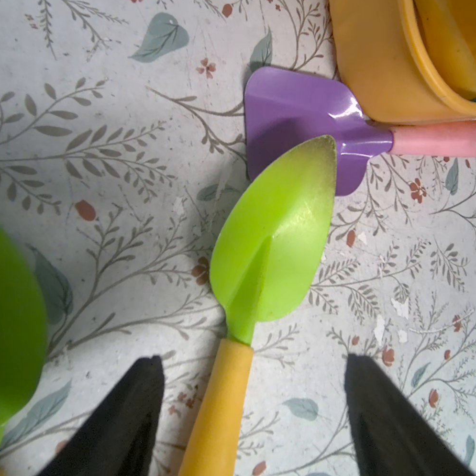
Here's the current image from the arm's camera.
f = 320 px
> Sideways and up-down adjustment to point the claw at the yellow handle at pixel (210,457)?
left by 1.6 cm, then down by 6.8 cm
> How far left or right of the fingertips is the purple shovel?
right by 3.1 cm
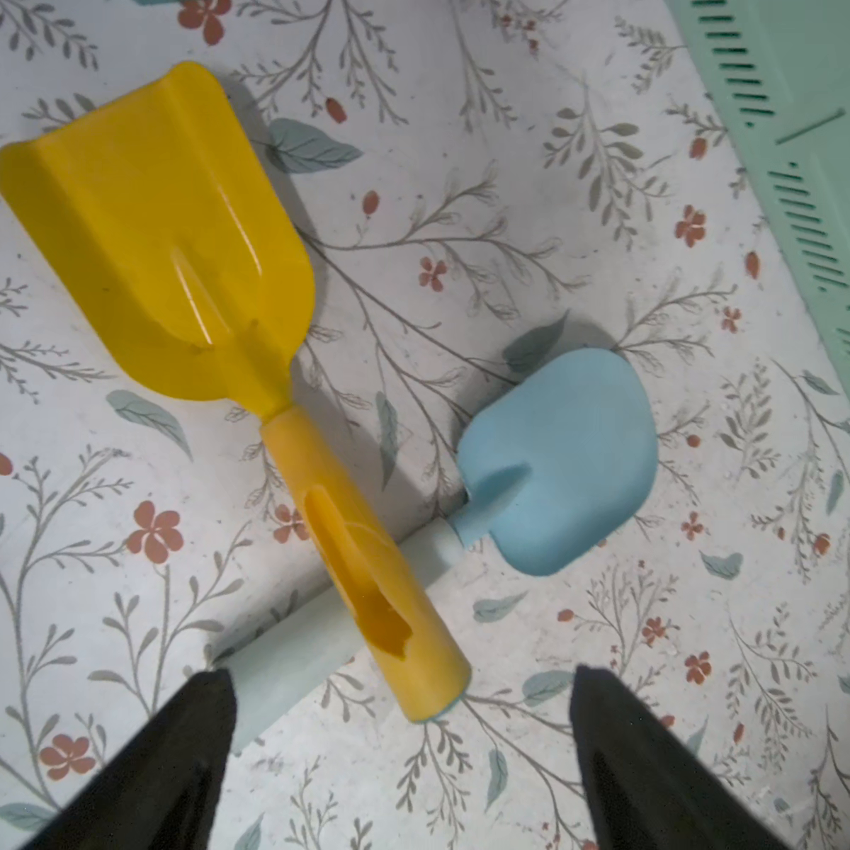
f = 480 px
> Sideways and up-down adjustment to point the claw at the yellow shovel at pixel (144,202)?
left by 7.8 cm, then up by 7.9 cm
